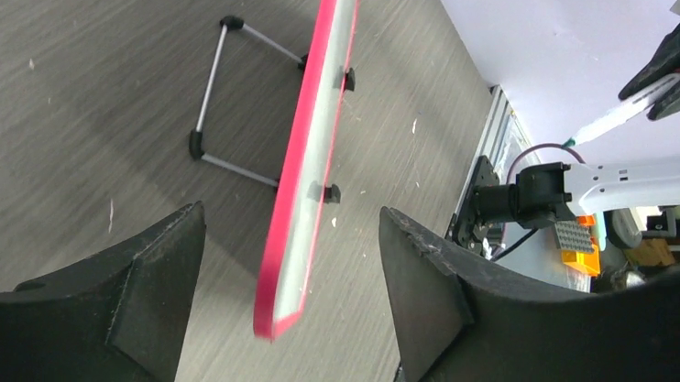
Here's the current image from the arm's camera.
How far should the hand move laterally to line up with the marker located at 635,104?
0.186m right

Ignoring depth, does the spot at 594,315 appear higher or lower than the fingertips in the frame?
lower

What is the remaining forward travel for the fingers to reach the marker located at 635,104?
0.078m

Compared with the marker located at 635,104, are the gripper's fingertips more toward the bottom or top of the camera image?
bottom

